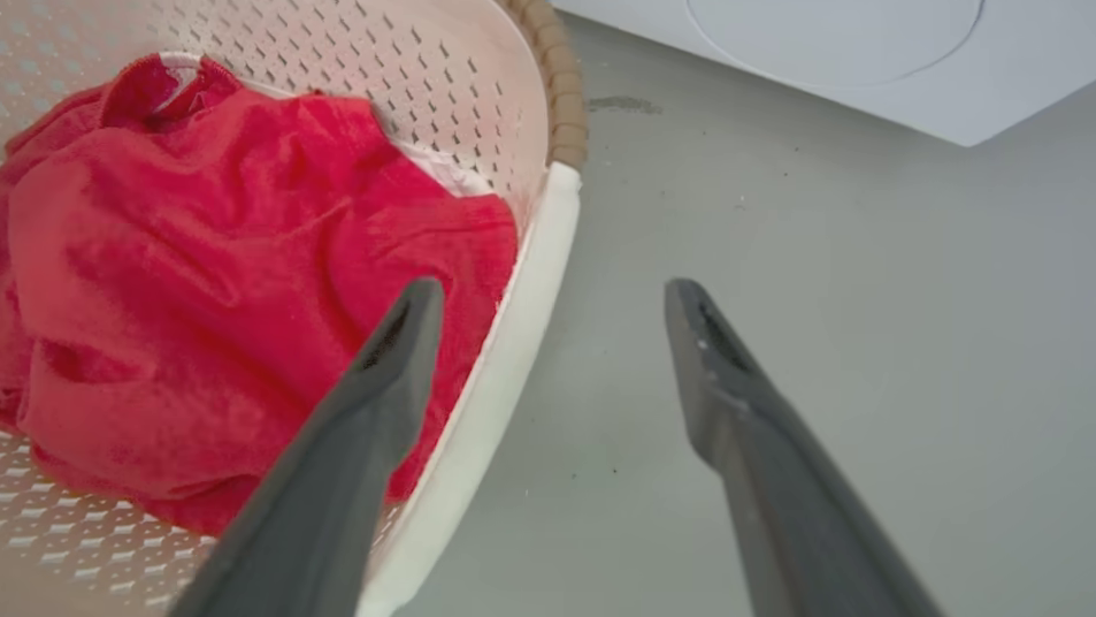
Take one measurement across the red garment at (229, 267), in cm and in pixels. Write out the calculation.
Physical span ≈ 21.4 cm
Edges: (147, 510), (287, 99)
Span in pixels = sqrt((287 - 147)^2 + (510 - 99)^2) = 434 px
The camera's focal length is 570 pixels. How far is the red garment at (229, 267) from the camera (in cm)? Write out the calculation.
Depth = focal length * physical span / span in pixels = 570 * 21.4 / 434 = 28.1 cm
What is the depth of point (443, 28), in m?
0.235
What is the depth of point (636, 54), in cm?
36.4
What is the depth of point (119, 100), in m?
0.307
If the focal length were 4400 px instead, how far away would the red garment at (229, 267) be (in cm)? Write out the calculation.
Depth = focal length * physical span / span in pixels = 4400 * 21.4 / 434 = 217.0 cm
